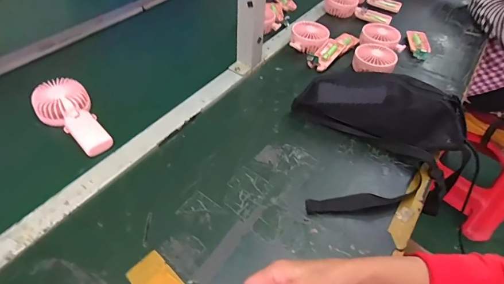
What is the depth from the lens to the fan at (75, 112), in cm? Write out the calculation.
Opposite edges: (49, 80), (91, 157)
Real span parallel to the image plane ≈ 15.3 cm
Span in the image = √((91 − 49)² + (157 − 80)²) = 88 px
Focal length ≈ 320 px
Distance from the camera = focal length × real span / span in the image = 320 × 15.3 / 88 = 55.6 cm
